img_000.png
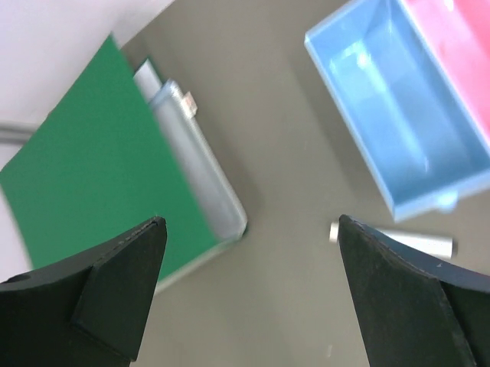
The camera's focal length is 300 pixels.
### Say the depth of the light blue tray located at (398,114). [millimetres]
287

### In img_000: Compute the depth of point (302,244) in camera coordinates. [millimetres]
332

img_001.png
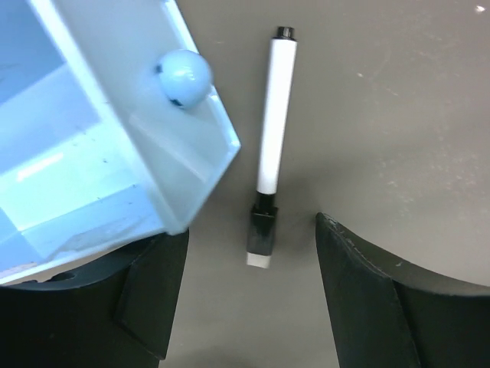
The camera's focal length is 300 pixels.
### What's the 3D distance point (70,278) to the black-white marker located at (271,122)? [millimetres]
94

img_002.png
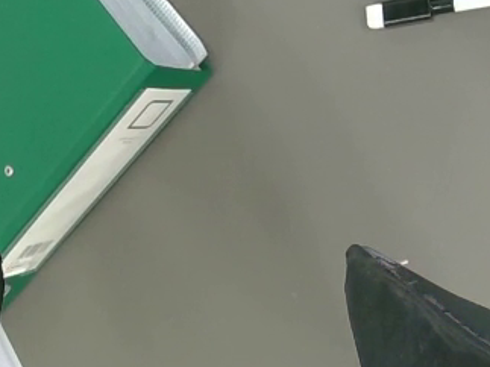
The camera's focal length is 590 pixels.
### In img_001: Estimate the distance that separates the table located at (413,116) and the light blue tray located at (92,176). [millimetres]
165

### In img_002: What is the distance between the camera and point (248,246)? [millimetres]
374

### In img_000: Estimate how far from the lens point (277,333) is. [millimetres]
346

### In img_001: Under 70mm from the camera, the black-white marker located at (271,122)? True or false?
false

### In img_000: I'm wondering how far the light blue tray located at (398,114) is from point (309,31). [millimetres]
132

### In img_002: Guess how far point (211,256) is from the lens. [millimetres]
386

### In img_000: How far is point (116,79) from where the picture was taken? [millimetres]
351

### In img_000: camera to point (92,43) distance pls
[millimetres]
415

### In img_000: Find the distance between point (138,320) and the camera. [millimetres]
116

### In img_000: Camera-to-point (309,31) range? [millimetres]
324

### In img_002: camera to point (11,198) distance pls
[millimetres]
350

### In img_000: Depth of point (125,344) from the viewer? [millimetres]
104

